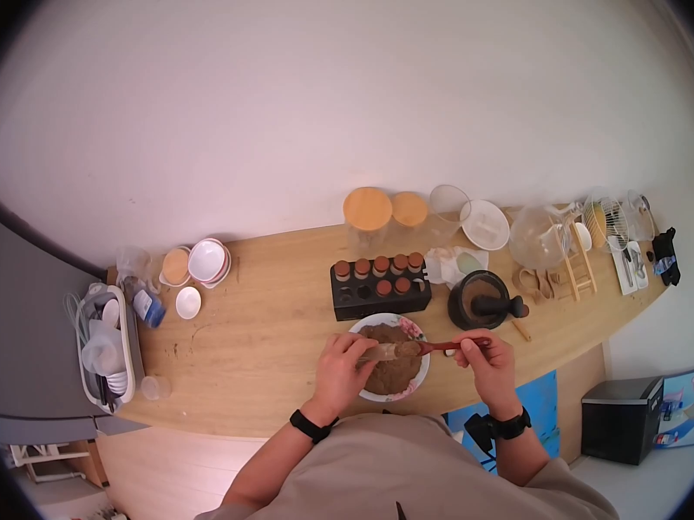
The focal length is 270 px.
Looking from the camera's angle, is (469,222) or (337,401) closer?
(337,401)

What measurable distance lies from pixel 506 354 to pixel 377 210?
1.175 ft

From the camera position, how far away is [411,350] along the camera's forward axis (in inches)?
15.60

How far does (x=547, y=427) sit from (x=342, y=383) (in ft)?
4.945

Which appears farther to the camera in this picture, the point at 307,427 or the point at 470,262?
the point at 470,262

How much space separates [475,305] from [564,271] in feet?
1.126

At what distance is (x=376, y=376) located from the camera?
20.67 inches

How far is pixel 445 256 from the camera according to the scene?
647 mm

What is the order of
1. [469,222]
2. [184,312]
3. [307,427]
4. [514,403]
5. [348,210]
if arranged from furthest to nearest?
[469,222] → [184,312] → [348,210] → [307,427] → [514,403]

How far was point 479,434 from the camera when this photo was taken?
301 millimetres

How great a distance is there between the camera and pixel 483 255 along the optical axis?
65.7cm

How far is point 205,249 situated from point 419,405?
0.646 meters

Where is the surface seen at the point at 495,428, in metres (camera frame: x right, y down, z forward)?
(0.221, 0.254, 0.294)

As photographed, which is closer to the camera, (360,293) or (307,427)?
(307,427)

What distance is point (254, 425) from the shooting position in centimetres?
51.6

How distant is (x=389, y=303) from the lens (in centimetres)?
56.3

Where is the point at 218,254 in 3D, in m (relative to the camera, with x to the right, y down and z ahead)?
(-0.316, -0.014, 0.599)

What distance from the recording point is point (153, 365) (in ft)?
1.867

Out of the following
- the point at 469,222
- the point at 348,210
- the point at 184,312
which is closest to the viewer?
the point at 348,210

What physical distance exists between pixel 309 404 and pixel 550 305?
696mm

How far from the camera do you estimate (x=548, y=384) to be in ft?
3.440

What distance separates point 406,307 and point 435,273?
0.137 meters

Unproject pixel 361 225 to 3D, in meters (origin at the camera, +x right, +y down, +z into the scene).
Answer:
(0.029, -0.068, 0.521)
